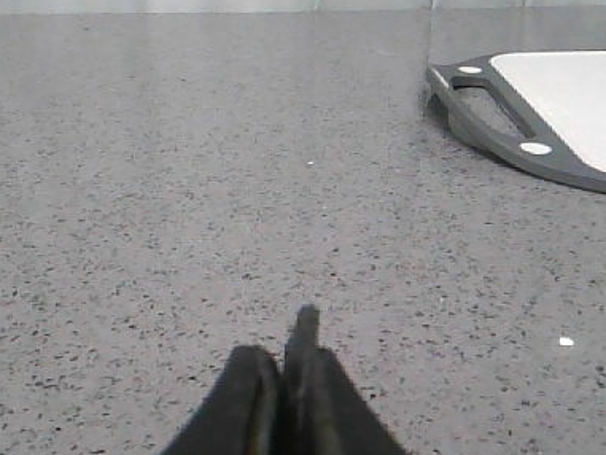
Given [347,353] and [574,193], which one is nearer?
[347,353]

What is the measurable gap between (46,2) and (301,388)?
712 millimetres

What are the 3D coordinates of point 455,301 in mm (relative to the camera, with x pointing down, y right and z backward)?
(27, 56, -286)

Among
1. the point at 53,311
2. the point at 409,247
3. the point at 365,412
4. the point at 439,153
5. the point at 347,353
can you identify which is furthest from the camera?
the point at 439,153

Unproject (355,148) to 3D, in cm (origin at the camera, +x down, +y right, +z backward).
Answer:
(-4.3, 2.9, -42.6)

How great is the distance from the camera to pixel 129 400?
9.29 inches

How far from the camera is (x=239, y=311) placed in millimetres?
280

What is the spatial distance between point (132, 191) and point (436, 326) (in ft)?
0.566

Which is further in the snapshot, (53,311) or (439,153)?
(439,153)

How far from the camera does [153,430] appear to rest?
0.734 feet

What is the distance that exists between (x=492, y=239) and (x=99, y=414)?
0.179 metres

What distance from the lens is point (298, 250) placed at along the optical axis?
12.66 inches

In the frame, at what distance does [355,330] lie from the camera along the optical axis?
10.62 inches

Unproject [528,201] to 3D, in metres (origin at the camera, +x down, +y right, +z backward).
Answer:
(-0.012, 0.105, -0.364)

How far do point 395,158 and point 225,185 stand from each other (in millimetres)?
94

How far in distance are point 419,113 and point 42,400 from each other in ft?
1.013

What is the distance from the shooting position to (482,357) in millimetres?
256

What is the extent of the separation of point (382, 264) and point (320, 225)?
0.141ft

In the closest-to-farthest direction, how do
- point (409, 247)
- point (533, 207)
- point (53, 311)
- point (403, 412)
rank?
point (403, 412) → point (53, 311) → point (409, 247) → point (533, 207)

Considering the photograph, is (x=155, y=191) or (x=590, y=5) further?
(x=590, y=5)

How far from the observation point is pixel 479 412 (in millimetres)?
231

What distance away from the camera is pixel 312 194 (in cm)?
37.2

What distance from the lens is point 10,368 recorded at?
0.250m
